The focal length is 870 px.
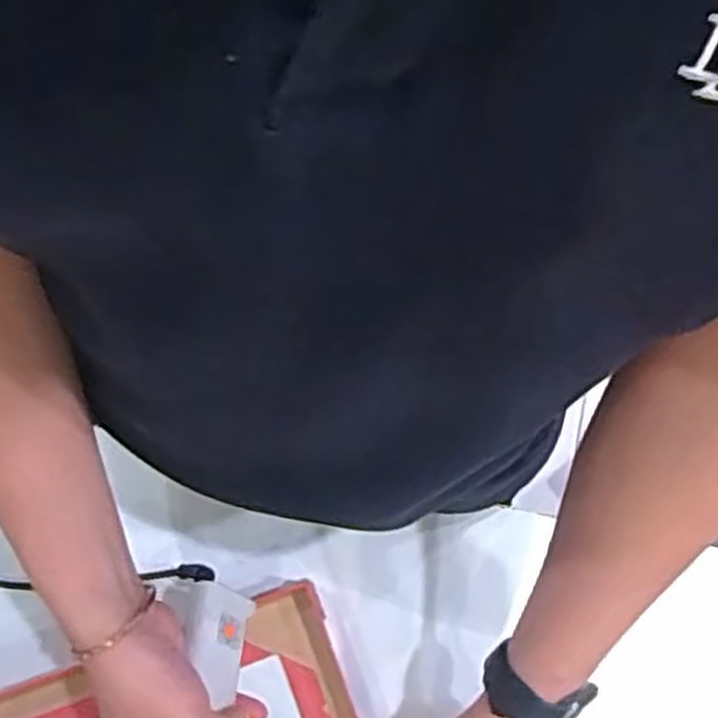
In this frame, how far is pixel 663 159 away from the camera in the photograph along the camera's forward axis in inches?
8.35

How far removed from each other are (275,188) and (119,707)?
323 mm

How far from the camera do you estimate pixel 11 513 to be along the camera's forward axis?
41.4 centimetres

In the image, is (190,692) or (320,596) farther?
(320,596)

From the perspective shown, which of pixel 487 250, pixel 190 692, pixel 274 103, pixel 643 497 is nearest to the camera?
pixel 274 103

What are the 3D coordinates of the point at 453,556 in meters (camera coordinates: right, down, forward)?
(0.066, 0.138, 0.598)

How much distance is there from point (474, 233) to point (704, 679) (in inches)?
19.13

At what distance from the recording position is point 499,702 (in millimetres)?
470

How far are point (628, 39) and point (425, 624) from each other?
18.33 inches

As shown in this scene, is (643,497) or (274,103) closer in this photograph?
(274,103)

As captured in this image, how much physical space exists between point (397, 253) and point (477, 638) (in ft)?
1.344

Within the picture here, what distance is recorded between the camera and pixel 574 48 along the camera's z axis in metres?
0.192

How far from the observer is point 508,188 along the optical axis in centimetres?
22.2

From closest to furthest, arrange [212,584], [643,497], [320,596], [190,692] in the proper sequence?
[643,497]
[190,692]
[212,584]
[320,596]

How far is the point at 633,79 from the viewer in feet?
0.646

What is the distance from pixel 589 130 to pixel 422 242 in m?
0.054

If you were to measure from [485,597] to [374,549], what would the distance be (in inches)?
3.31

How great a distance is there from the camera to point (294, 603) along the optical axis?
1.919ft

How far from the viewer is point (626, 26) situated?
18.9 centimetres

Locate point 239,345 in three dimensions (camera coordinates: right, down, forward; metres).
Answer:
(-0.041, -0.004, 0.304)

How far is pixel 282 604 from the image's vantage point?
585mm

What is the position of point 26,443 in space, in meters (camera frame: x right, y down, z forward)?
(-0.158, 0.041, 0.410)
